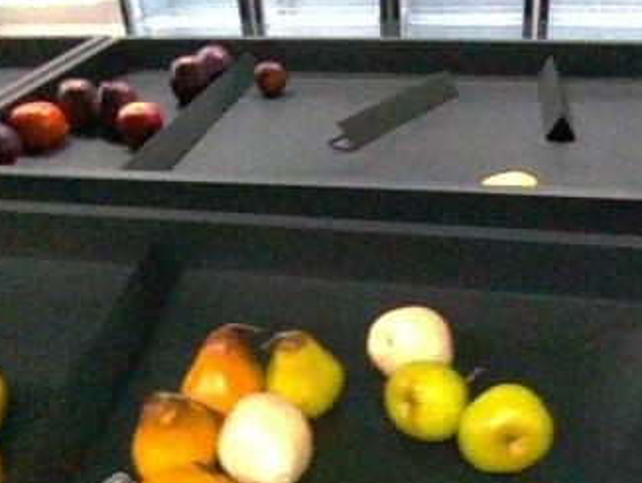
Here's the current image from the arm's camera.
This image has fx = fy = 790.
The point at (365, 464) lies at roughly 67.0 cm from the camera.
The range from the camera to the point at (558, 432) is 68.5 cm.
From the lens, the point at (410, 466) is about 66.4 cm away.
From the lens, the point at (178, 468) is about 61.5 cm away.
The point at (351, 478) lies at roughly 65.7 cm from the camera.
